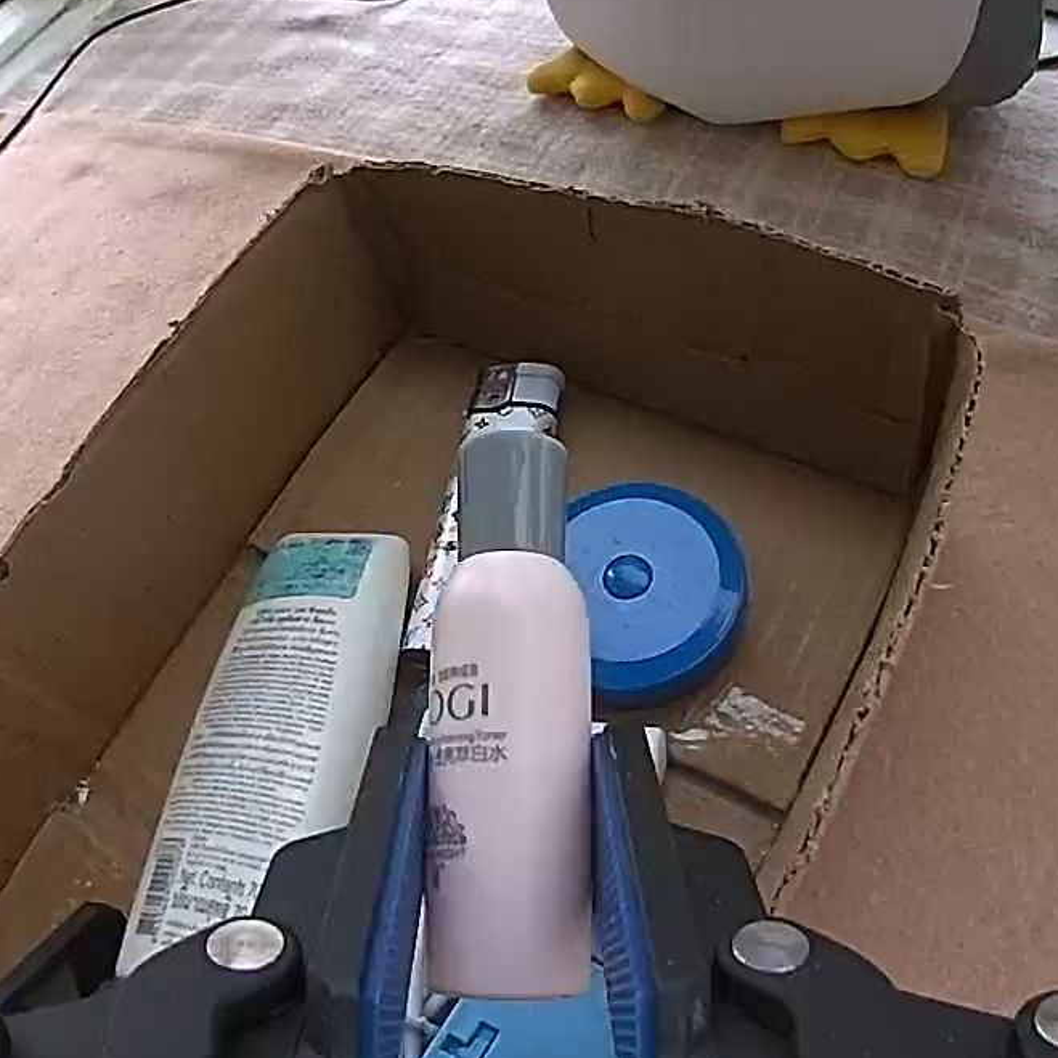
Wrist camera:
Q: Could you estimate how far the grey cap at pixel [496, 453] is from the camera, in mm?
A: From the lens, the grey cap at pixel [496, 453] is about 137 millimetres away.
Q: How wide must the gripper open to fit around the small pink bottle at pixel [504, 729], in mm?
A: A grasp on the small pink bottle at pixel [504, 729] requires a jaw opening of about 19 millimetres.
